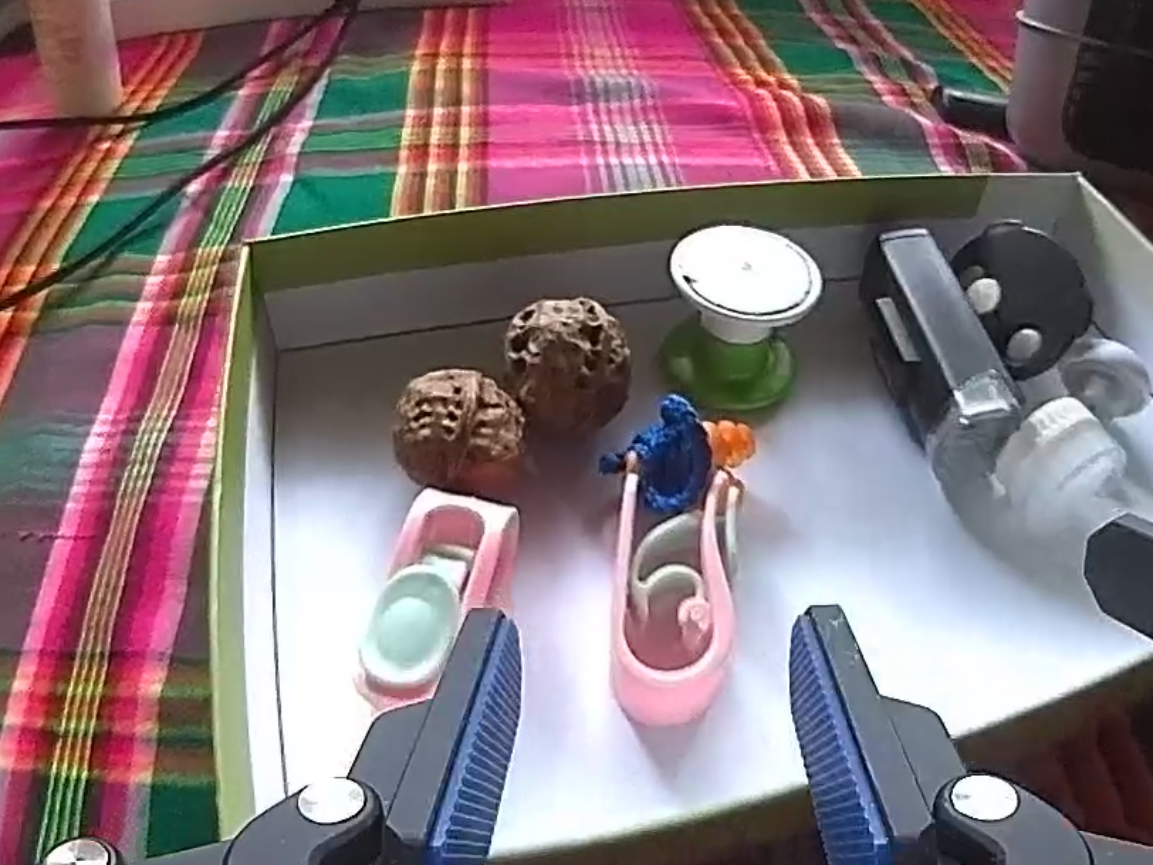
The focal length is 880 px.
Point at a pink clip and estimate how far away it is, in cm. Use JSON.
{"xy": [672, 581], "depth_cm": 15.7}
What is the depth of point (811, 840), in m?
0.140
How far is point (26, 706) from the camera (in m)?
0.138
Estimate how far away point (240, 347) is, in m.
0.170
